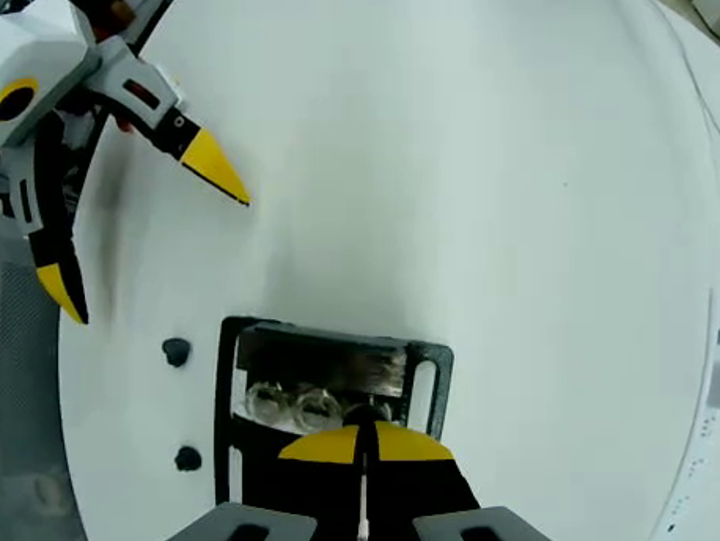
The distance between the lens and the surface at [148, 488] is 17.9 cm.
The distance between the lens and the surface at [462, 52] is 20.7 cm.
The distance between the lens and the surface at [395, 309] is 18.7 cm.
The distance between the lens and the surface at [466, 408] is 17.7 cm.
